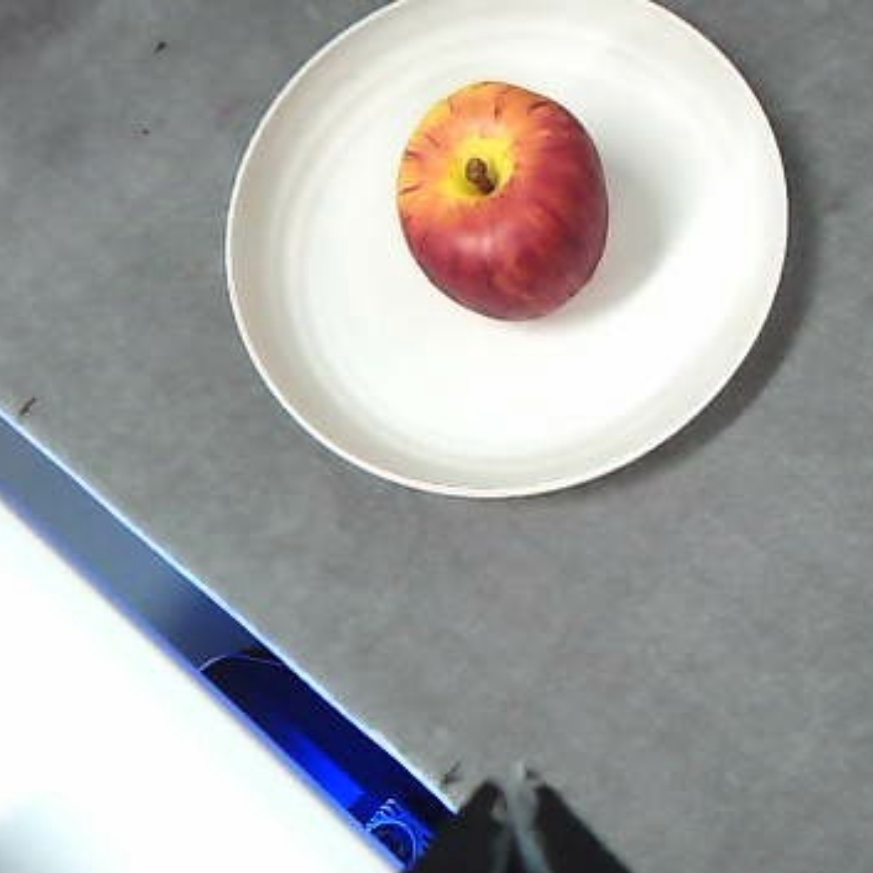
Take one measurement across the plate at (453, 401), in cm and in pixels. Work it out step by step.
Real size ≈ 20.2 cm
Edge pixels: (226, 248), (785, 248)
Size in the image = 785 − 226 = 559 px
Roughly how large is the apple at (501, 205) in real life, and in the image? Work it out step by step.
Real size ≈ 6.9 cm
Edge pixels: (463, 303), (544, 98)
Size in the image = √((544 − 463)² + (303 − 98)²) = 220 px
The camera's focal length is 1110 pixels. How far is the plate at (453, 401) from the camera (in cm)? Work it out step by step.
Distance = focal length × real size / size in the image = 1110 × 20.2 / 559 = 40.1 cm
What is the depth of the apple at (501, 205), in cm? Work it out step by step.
Distance = focal length × real size / size in the image = 1110 × 6.9 / 220 = 34.8 cm
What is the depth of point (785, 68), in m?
0.423
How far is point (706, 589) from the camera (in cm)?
38.9
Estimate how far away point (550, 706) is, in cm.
38.7
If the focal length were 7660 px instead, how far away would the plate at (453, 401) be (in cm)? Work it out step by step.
Distance = focal length × real size / size in the image = 7660 × 20.2 / 559 = 276.8 cm
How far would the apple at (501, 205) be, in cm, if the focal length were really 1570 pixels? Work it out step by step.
Distance = focal length × real size / size in the image = 1570 × 6.9 / 220 = 49.2 cm
